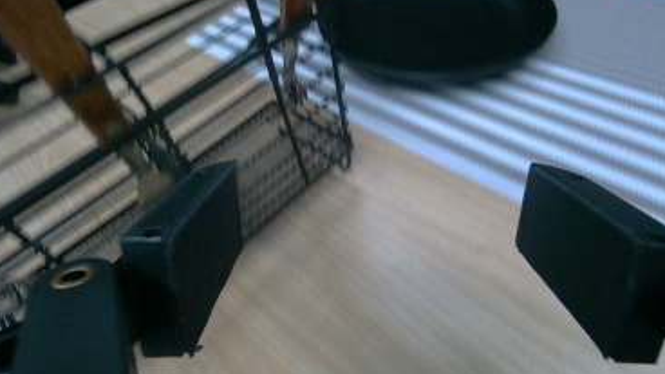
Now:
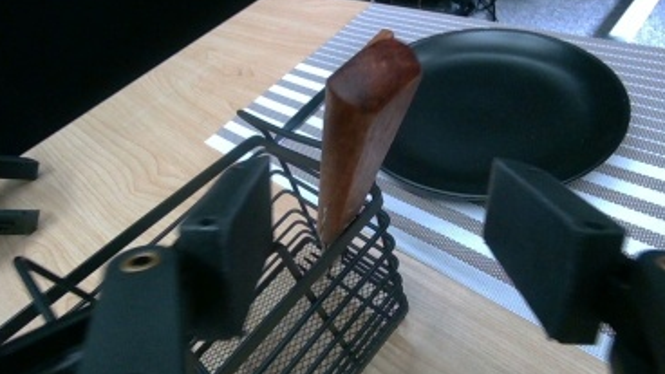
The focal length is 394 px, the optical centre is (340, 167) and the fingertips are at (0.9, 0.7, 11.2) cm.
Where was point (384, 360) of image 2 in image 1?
[331, 195]
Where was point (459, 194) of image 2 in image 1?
[407, 75]
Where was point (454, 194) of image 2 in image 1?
[402, 75]
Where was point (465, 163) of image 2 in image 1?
[417, 60]
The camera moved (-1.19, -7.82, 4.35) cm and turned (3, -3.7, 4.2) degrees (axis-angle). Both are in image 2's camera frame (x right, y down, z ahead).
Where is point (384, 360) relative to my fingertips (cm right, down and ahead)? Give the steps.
Same point in image 1: (331, 195)
Lens distortion: small
Without the rotation = (331, 195) rotated by (-3, 3.7, -4.2) degrees = (359, 216)
Parallax in y = 216 - 360 = -144 px
Pixels from centre = 216 - 167 = 49 px
Depth = (focal length · move down - pixels from centre · move ahead) / parallax = (394 · (-7.82) - 49 · 4.35) / (-144) = (-3081.08 - 213.15) / (-144) = -3294.23 / (-144) = 22.9 cm
Right of the camera = (x - centre x) · depth / focal length = (384 - 340) · 22.9 / 394 = 2.6 cm
Down from the camera = (y - centre y) · depth / focal length = (360 - 167) · 22.9 / 394 = 11.2 cm
Offset = (right, down, depth) - fingertips = (2.6, 11.2, 22.9) - (0.9, 0.7, 11.2) = (1.7, 10.5, 11.7) cm
Between the fingers? no
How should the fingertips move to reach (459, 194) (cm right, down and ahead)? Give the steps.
Same point in image 1: (407, 75)
Lens distortion: small
Without the rotation = (407, 75) rotated by (-3, 3.7, -4.2) degrees = (426, 90)
Parallax in y = 90 - 194 = -104 px
Pixels from centre = 90 - 167 = -77 px
Depth = (focal length · move down - pixels from centre · move ahead) / parallax = (394 · (-7.82) - (-77) · 4.35) / (-104) = (-3081.08 - (-334.95)) / (-104) = -2746.13 / (-104) = 26.4 cm
Right of the camera = (x - centre x) · depth / focal length = (459 - 340) · 26.4 / 394 = 8.0 cm
Down from the camera = (y - centre y) · depth / focal length = (194 - 167) · 26.4 / 394 = 1.8 cm
Offset = (right, down, depth) - fingertips = (8.0, 1.8, 26.4) - (0.9, 0.7, 11.2) = (7.1, 1.1, 15.2) cm
Between the fingers? no
